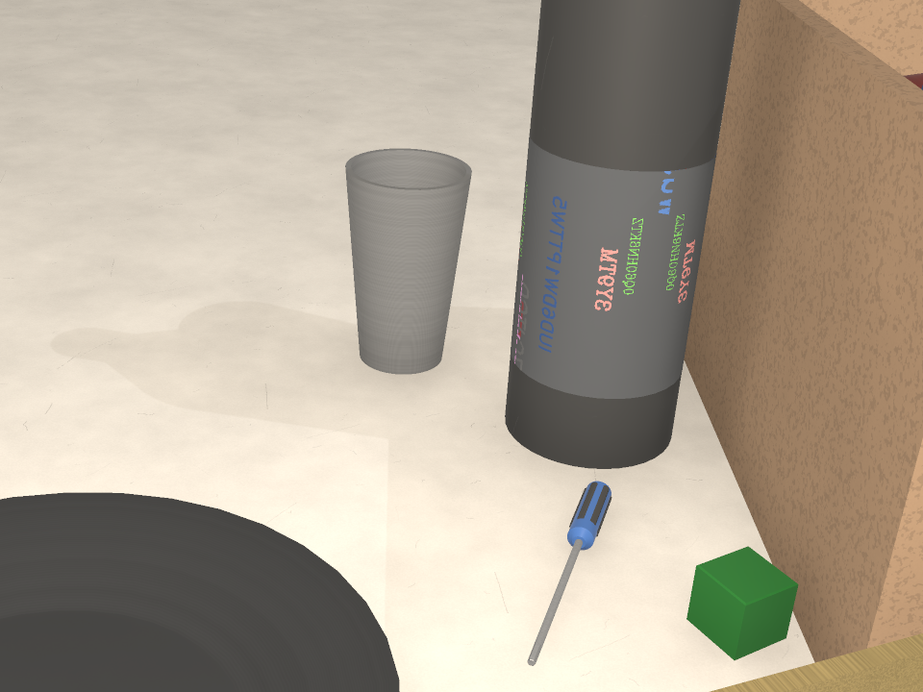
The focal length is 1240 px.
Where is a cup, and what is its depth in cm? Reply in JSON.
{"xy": [405, 253], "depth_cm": 65.2}
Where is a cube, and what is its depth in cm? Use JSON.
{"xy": [741, 602], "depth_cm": 48.3}
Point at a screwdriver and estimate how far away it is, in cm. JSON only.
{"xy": [579, 539], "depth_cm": 54.8}
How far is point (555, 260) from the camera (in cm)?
57.8
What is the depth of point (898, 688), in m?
0.387
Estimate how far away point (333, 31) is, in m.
1.421
